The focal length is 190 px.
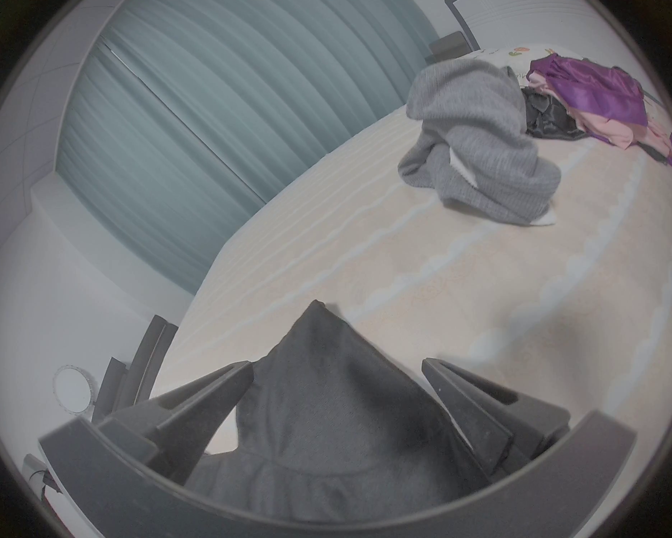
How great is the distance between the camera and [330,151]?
43.42 inches

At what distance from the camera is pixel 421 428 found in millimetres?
71

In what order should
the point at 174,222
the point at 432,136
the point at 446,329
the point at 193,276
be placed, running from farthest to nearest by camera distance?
the point at 193,276
the point at 174,222
the point at 432,136
the point at 446,329

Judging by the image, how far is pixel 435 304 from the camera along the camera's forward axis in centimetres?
12.5

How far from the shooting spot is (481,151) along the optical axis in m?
0.11

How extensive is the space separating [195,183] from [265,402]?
1637 millimetres

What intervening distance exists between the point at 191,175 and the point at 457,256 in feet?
5.53

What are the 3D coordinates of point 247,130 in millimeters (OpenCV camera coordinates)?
(-569, -893, 962)

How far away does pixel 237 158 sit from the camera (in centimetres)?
107.4

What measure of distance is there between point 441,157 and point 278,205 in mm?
683

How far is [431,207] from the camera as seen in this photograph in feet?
0.61

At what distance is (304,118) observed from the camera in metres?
0.96

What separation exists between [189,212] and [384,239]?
1778mm

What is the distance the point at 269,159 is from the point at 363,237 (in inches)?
48.08

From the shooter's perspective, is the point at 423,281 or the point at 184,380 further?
the point at 184,380

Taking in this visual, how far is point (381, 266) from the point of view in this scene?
0.18m

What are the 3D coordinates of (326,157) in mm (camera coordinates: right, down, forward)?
(-46, -539, 825)

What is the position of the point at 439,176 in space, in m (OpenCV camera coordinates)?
(0.106, -0.094, 0.164)

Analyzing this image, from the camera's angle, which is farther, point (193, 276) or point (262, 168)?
point (193, 276)

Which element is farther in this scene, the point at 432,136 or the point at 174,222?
the point at 174,222

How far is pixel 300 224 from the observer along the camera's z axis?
40.2 centimetres

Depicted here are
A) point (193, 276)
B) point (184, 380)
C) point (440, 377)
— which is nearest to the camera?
point (440, 377)

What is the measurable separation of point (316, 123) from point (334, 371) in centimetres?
131.3
